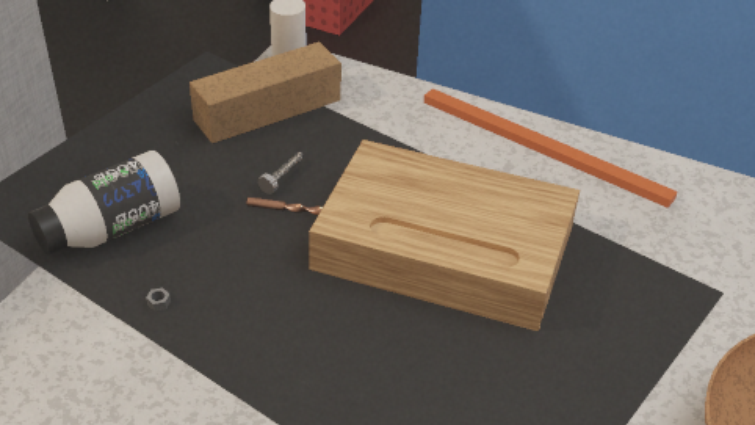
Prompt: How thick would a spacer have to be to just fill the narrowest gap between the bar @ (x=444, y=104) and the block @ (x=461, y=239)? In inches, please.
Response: Approx. 2.3 in.

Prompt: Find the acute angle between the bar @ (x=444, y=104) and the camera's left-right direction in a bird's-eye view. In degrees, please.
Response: Approx. 36 deg.

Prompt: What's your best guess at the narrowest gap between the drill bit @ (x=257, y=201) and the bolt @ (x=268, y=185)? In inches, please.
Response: Approx. 0.3 in.

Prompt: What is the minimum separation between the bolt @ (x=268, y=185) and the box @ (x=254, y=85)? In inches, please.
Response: Approx. 1.9 in.

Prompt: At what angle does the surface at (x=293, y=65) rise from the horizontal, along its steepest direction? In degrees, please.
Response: Approx. 0 deg.

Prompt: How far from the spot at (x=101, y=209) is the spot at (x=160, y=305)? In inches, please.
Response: Approx. 3.0 in.

